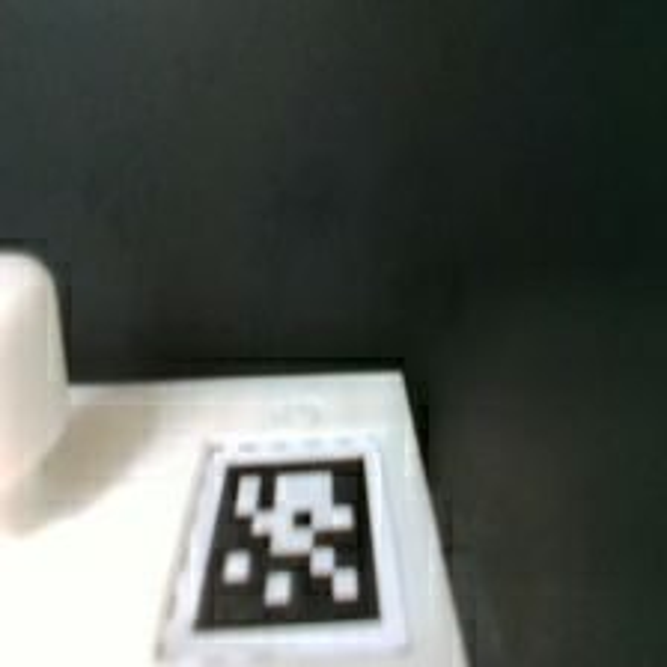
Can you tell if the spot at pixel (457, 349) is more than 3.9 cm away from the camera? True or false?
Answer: true
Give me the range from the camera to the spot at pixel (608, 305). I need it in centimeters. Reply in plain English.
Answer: From where the picture was taken, the spot at pixel (608, 305) is about 9.0 cm away.
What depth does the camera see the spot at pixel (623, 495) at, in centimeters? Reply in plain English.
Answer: The spot at pixel (623, 495) lies at roughly 9.7 cm from the camera.
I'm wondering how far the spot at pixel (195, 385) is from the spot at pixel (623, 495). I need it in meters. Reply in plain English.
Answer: The straight-line distance between the spot at pixel (623, 495) and the spot at pixel (195, 385) is 0.087 m.
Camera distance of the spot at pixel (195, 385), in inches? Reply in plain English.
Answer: Looking through the camera, the spot at pixel (195, 385) is about 3.4 in away.
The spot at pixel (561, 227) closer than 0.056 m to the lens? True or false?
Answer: false
